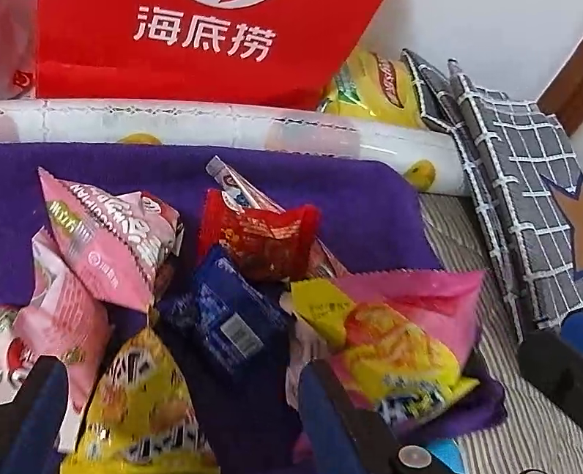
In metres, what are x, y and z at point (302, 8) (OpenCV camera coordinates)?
(0.015, -0.154, 0.280)

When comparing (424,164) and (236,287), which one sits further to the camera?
(424,164)

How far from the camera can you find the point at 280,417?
0.228m

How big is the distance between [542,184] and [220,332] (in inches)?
16.94

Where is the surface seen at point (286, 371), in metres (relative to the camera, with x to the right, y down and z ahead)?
(-0.001, 0.074, 0.243)

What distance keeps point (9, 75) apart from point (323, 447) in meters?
0.335

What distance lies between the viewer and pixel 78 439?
0.538ft

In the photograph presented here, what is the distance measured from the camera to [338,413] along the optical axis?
0.094 metres

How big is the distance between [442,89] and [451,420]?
0.336 m

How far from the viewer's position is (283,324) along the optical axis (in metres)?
0.244

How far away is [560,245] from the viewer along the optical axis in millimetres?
436

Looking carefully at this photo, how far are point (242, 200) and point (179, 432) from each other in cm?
14.3

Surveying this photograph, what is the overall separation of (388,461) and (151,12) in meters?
0.278

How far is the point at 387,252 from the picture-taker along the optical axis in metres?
0.332

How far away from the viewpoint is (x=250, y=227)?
0.820 feet

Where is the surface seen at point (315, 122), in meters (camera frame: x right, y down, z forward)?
(0.020, -0.084, 0.328)

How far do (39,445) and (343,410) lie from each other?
0.223ft

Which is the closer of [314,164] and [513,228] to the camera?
[314,164]

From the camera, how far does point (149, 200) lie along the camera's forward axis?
208 millimetres

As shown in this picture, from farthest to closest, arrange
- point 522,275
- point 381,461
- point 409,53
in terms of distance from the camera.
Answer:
1. point 409,53
2. point 522,275
3. point 381,461

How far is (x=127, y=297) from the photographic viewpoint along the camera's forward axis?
0.585 feet

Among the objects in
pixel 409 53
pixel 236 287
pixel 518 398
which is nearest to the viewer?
pixel 236 287
